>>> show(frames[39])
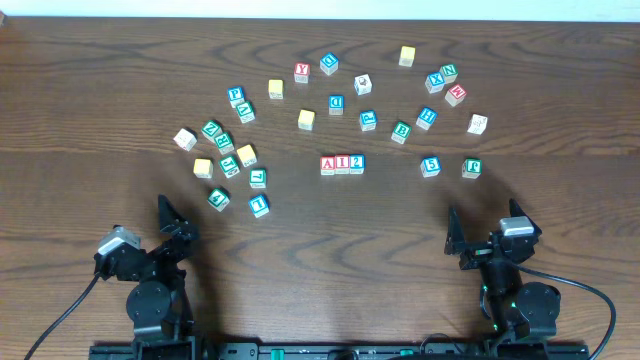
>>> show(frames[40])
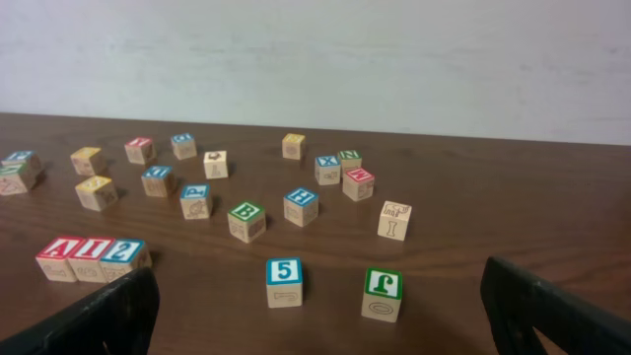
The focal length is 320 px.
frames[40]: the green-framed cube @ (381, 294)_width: 29 mm
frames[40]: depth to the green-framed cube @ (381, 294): 257 mm
